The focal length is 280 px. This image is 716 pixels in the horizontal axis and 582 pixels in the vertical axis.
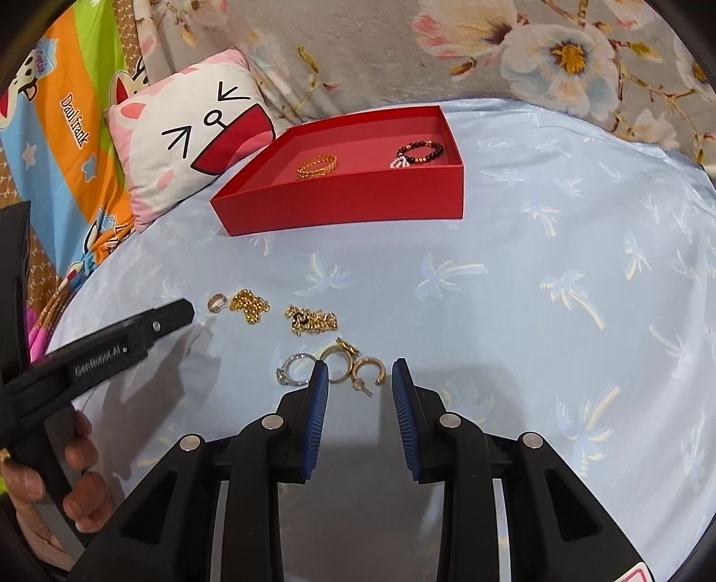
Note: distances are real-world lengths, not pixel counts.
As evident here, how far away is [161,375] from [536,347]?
0.828ft

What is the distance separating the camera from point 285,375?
5.92 inches

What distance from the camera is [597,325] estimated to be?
0.123 meters

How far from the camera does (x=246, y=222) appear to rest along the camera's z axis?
25.7 centimetres

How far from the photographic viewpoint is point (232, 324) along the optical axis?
186 millimetres

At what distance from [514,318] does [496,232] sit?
8.4cm

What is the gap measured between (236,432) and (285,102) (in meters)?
0.655

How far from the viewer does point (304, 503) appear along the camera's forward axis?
101mm

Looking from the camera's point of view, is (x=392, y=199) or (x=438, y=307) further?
(x=392, y=199)

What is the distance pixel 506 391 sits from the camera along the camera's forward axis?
118 mm

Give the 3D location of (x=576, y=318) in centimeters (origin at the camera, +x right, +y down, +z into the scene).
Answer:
(13.3, 1.0, 13.1)

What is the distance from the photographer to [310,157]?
15.11 inches

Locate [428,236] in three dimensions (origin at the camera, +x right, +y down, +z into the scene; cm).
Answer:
(5.4, -5.1, 20.7)

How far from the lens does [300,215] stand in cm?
24.1

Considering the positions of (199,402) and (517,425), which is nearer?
(517,425)

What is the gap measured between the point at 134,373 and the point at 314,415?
0.648ft

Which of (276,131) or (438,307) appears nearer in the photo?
(438,307)

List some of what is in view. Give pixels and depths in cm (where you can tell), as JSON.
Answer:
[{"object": "gold hoop earring", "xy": [369, 370]}, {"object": "red tray", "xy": [340, 204], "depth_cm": 22.5}, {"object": "silver ring", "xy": [296, 370]}, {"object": "gold ear cuff", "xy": [217, 302], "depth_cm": 20.6}, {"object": "gold bangle", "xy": [317, 164]}, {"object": "dark bead bracelet", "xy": [423, 150]}]
